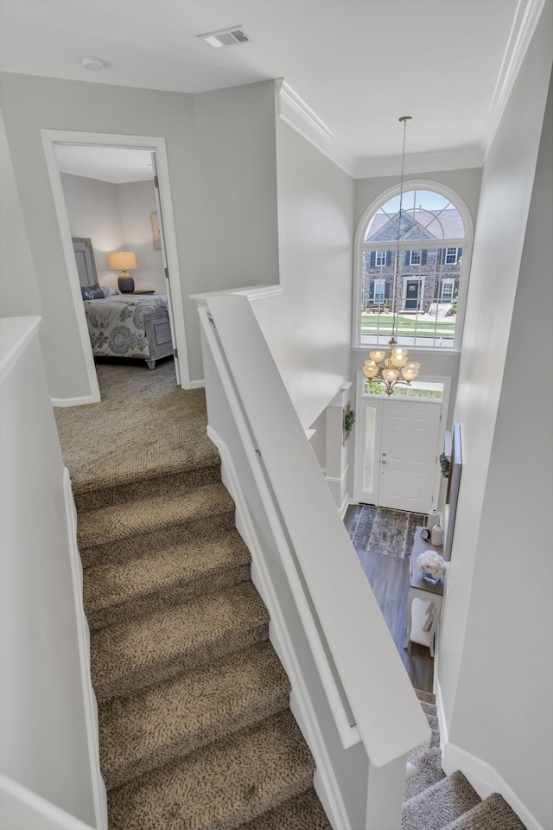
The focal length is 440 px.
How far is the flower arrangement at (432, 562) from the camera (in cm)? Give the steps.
Endpoints: (416, 563), (445, 563)
Real size ~ 26.8 cm
Apparent size = 445 - 416 = 29 px
Depth = focal length * real size / apparent size = 440 * 26.8 / 29 = 406.6 cm
